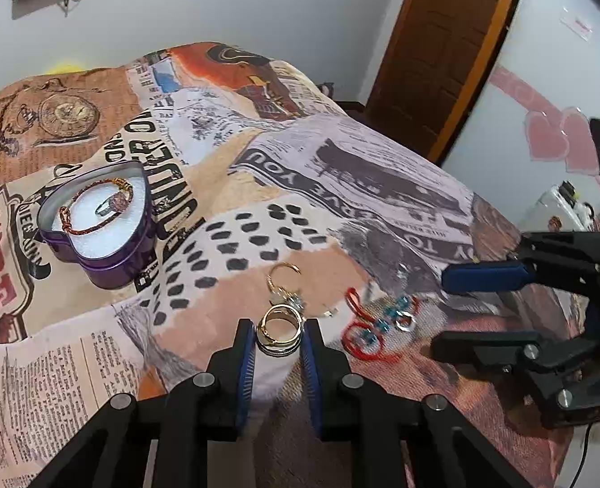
Camera distance of the small pale-stone trinket at (295, 302)? Don't guess: give "skip" if it isn't shown. -> The small pale-stone trinket at (295, 302) sits 13.5 centimeters from the camera.
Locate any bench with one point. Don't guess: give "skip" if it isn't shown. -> skip
